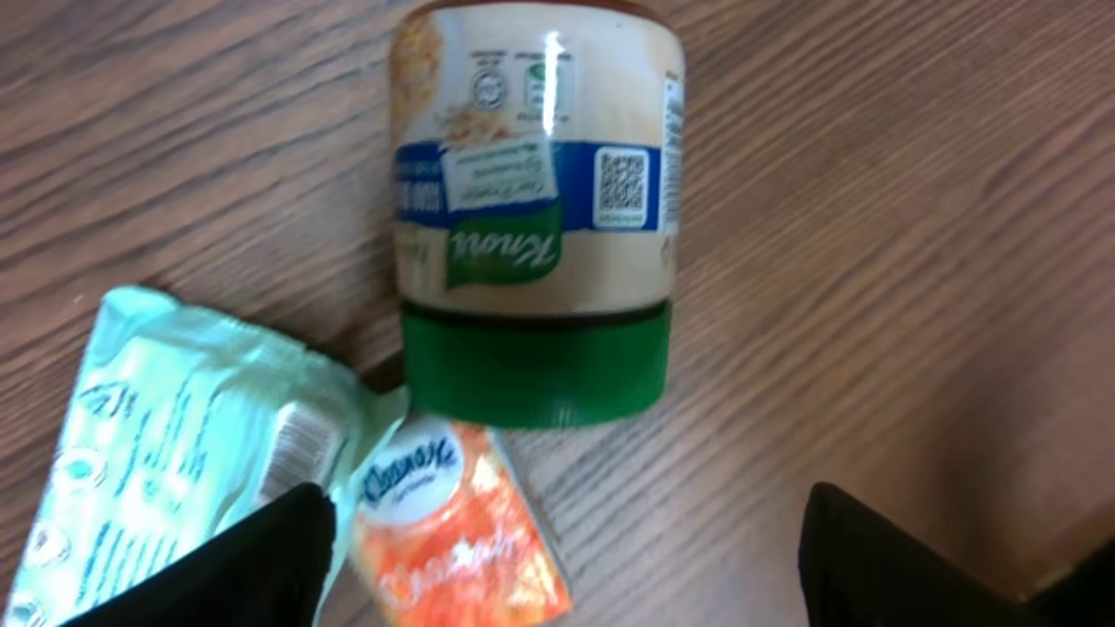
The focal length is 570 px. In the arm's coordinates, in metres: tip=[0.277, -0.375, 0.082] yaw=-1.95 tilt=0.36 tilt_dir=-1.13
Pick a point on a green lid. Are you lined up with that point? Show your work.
Green lid: at (513, 375)
Spot straight below the gripper: (487, 369)
Error right in the image ≈ -0.003 m
Error up in the image ≈ 0.018 m
Image right, in the arm's axes = (cos(yaw), sin(yaw)) = (cos(-1.95), sin(-1.95)) = (-0.370, -0.929)
Image up, in the arm's axes = (-sin(yaw), cos(yaw)) = (0.929, -0.370)
Move = error right · image right + error up · image up = -0.003 · (-0.370, -0.929) + 0.018 · (0.929, -0.370) = (0.018, -0.004) m
Goal = tip + move = (0.277, -0.375) + (0.018, -0.004) = (0.295, -0.379) m
Length of the move = √(0.018² + (-0.004)²) = 0.018 m
Lined up (within 0.02 m)? 0.018 < 0.02, so yes
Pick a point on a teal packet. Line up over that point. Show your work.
Teal packet: at (218, 417)
Spot straight below the gripper: (487, 369)
Error right in the image ≈ -0.071 m
Error up in the image ≈ -0.003 m
Image right, in the arm's axes = (cos(yaw), sin(yaw)) = (cos(-1.95), sin(-1.95)) = (-0.370, -0.929)
Image up, in the arm's axes = (-sin(yaw), cos(yaw)) = (0.929, -0.370)
Move = error right · image right + error up · image up = -0.071 · (-0.370, -0.929) + (-0.003) · (0.929, -0.370) = (0.023, 0.067) m
Goal = tip + move = (0.277, -0.375) + (0.023, 0.067) = (0.300, -0.308) m
Length of the move = √(0.023² + 0.067²) = 0.071 m
Lined up already (within 0.02 m)? 0.071 ≥ 0.02, so no
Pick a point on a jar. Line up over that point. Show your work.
Jar: at (540, 84)
Spot straight below the gripper: (487, 369)
Error right in the image ≈ 0.002 m
Error up in the image ≈ 0.073 m
Image right, in the arm's axes = (cos(yaw), sin(yaw)) = (cos(-1.95), sin(-1.95)) = (-0.370, -0.929)
Image up, in the arm's axes = (-sin(yaw), cos(yaw)) = (0.929, -0.370)
Move = error right · image right + error up · image up = 0.002 · (-0.370, -0.929) + 0.073 · (0.929, -0.370) = (0.067, -0.029) m
Goal = tip + move = (0.277, -0.375) + (0.067, -0.029) = (0.344, -0.404) m
Length of the move = √(0.067² + (-0.029)²) = 0.073 m
Lined up already (within 0.02 m)? 0.073 ≥ 0.02, so no
